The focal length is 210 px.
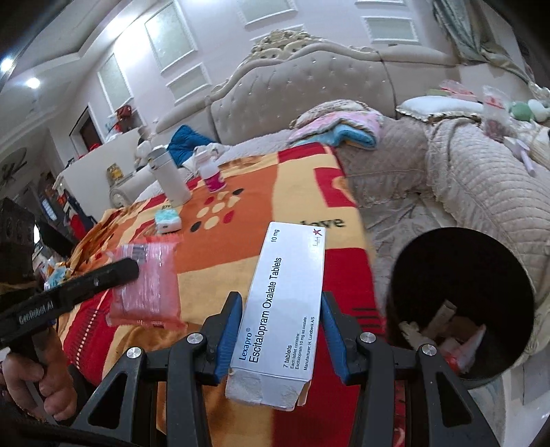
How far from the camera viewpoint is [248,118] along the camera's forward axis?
4.788 feet

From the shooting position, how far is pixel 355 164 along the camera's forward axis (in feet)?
3.156

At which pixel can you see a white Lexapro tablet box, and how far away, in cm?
[285, 306], 11.2 cm

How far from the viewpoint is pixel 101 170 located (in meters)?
1.405

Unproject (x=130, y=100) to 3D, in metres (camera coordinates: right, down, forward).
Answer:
(-1.714, -1.694, 1.604)

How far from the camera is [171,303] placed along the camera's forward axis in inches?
6.15

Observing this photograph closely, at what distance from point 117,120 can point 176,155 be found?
3.437ft

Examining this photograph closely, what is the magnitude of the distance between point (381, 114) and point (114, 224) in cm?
144.0

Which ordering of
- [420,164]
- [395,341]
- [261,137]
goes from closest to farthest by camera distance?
[395,341] < [420,164] < [261,137]

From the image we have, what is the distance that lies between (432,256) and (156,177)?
2.034ft

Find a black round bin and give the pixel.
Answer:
(461, 299)

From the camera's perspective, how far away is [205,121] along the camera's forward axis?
1.620 metres

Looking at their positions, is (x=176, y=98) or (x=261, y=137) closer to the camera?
(x=261, y=137)

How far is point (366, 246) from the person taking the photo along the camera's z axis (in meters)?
0.235

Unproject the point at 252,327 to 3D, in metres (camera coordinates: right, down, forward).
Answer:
(-0.013, 0.044, 0.106)

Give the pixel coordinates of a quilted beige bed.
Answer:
(464,179)

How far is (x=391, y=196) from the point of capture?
1036mm

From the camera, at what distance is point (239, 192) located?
1.452ft

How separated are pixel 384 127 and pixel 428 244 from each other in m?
0.957

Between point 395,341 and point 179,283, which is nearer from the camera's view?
point 395,341
